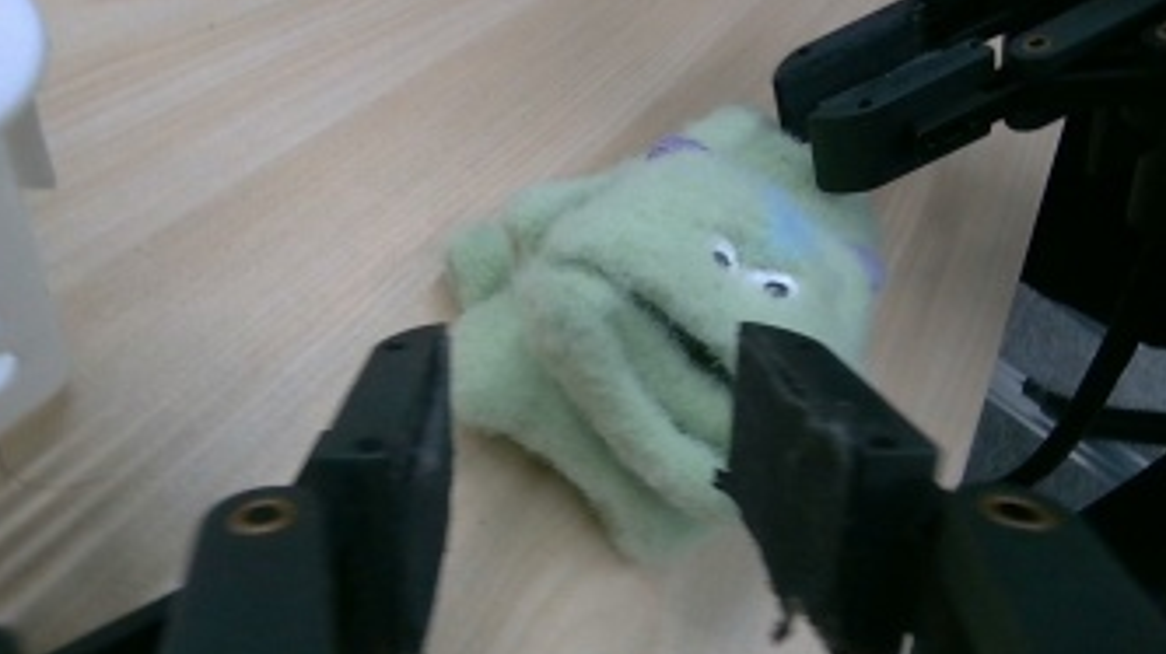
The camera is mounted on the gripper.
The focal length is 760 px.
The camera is 0.148 meters above the tabletop.
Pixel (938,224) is 0.000 meters above the tabletop.
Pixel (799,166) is 0.041 meters above the tabletop.
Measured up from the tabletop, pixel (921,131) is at 0.066 meters.
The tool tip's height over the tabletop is 0.057 meters.
